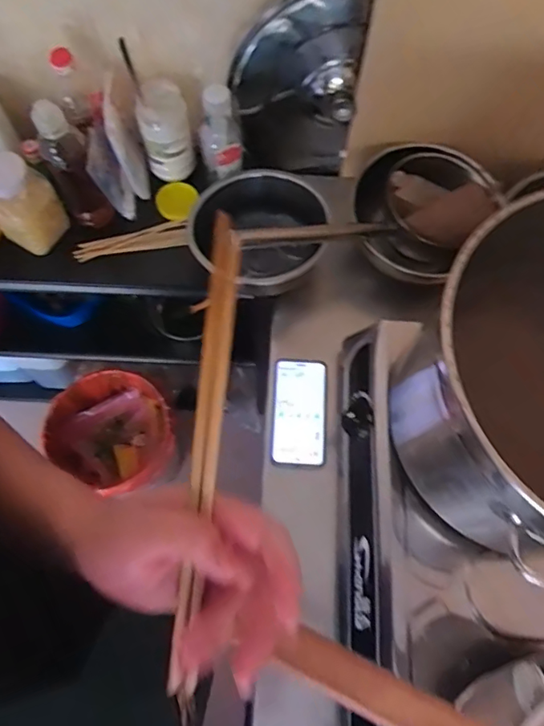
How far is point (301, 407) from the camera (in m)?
0.806
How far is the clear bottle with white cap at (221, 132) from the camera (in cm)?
84.9
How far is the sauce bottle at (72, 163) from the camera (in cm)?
82.7
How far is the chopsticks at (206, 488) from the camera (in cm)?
28.0
